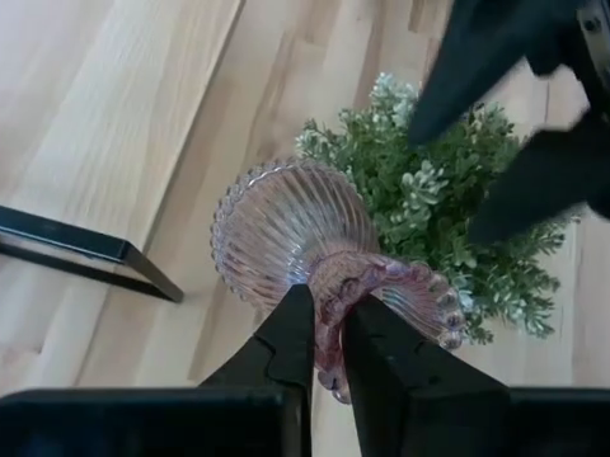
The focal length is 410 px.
Q1. In three-dimensional space, how far apart are the pink holder at (311, 248) and the point at (447, 225)?
1: 7.0 cm
2: 12.3 cm
3: 2.2 cm
4: 4.0 cm
A1. 2

Q2. In three-dimensional space, how far apart are the point at (577, 343) and the point at (286, 92)?
1: 18.5 cm
2: 39.8 cm
A2. 2

Q3. In three-dimensional space, how far apart are the point at (533, 80) and the point at (468, 34)?
1: 235.6 cm
2: 135.0 cm
3: 44.3 cm
4: 77.3 cm
A3. 3

Q4. In three-dimensional space, how far apart are the point at (512, 150) and the point at (425, 34)?
1: 17.7 cm
2: 63.7 cm
3: 33.5 cm
4: 121.1 cm
A4. 3

